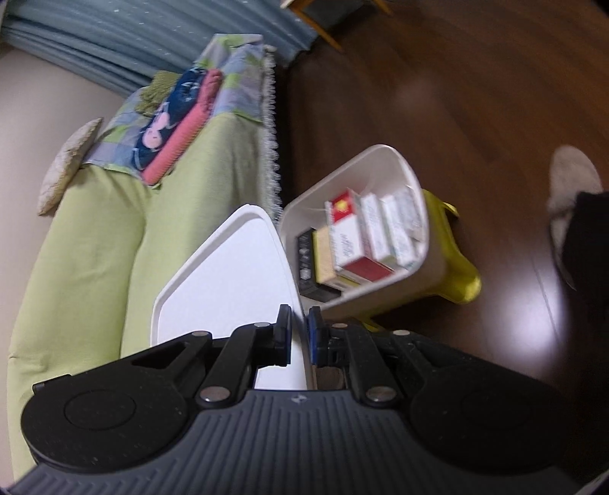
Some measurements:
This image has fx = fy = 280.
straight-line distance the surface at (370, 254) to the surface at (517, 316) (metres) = 0.33
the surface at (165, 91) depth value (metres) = 1.31
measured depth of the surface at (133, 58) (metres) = 1.48
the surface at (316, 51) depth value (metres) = 1.55
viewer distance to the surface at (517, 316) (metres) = 0.40
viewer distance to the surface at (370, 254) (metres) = 0.42
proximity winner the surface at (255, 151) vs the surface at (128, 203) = surface at (255, 151)
